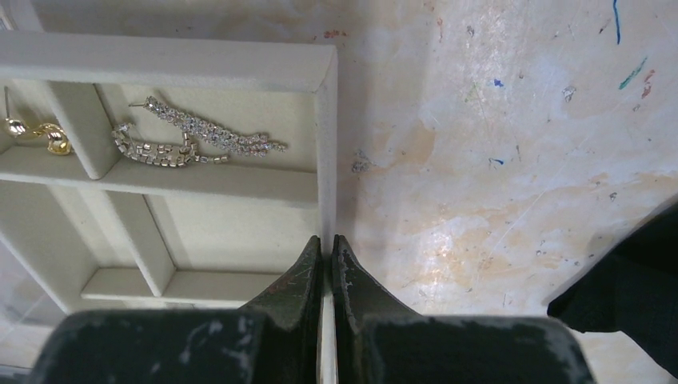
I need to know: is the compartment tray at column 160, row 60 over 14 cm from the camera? Nope.
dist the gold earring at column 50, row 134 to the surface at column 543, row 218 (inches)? About 8.2 in.
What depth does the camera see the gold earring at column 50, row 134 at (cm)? About 12.9 cm.
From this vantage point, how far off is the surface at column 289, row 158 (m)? About 0.131 m.
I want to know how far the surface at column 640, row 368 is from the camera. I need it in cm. About 22.0 cm.
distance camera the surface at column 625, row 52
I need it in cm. About 11.5 cm.
